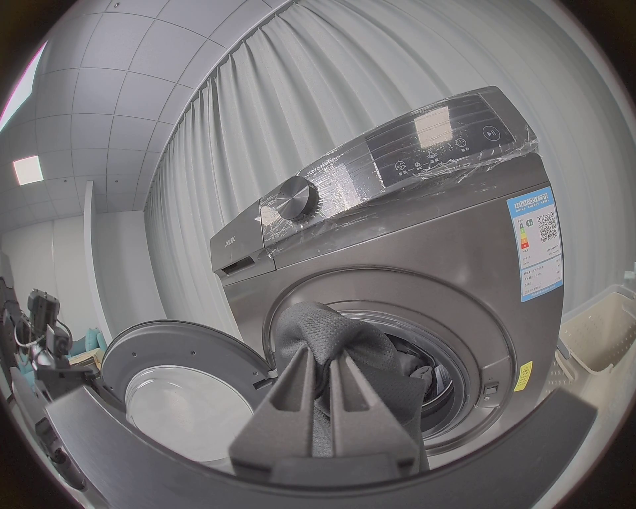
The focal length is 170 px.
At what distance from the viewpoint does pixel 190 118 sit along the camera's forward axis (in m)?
1.360

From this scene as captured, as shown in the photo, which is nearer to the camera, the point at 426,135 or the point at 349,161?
the point at 426,135

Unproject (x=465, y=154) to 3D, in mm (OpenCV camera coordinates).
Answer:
(139, -95, 118)

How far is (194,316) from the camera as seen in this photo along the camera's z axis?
5.604 feet

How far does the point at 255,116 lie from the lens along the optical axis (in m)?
0.899

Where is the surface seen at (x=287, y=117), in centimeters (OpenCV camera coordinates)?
(-17.7, -76.8, 80.3)

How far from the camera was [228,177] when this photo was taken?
3.532 ft

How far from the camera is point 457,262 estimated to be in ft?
0.484

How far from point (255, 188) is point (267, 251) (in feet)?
2.670

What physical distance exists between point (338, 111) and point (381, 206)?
786 millimetres

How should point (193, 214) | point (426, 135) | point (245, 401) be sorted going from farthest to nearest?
point (193, 214), point (245, 401), point (426, 135)

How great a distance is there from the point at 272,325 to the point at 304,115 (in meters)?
0.955

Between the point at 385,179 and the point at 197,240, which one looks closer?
the point at 385,179

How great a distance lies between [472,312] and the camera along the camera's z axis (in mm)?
147

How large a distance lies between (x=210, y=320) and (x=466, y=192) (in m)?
1.969

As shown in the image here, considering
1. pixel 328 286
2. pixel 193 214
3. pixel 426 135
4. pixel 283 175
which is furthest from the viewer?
pixel 193 214

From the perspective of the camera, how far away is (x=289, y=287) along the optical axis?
0.268m

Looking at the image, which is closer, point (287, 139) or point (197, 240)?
point (287, 139)

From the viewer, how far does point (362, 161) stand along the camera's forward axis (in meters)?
0.178

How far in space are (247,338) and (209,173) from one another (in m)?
1.354

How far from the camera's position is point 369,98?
60.6 centimetres

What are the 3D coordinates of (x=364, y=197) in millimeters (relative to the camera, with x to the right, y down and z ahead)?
(49, -60, 176)

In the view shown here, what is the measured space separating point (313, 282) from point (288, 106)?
1.028m
